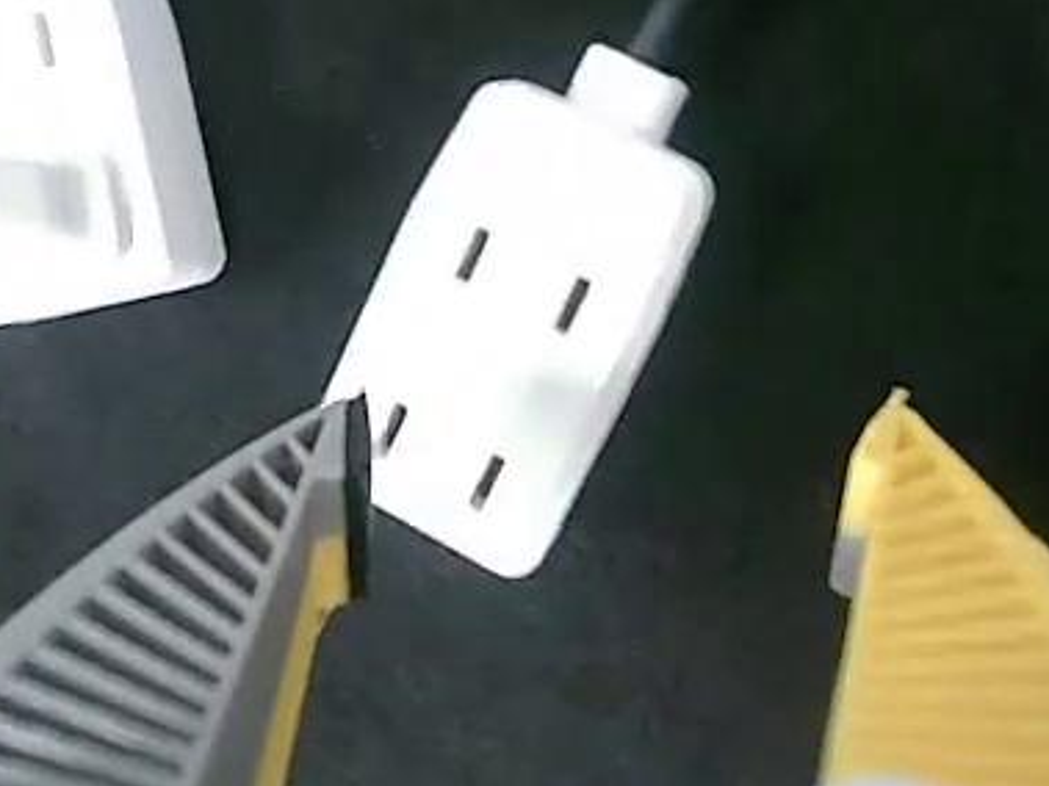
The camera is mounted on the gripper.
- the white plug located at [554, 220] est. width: 2.8 centimeters.
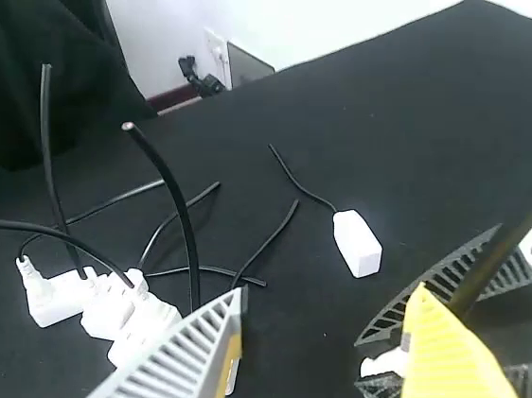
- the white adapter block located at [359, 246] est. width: 2.8 centimeters.
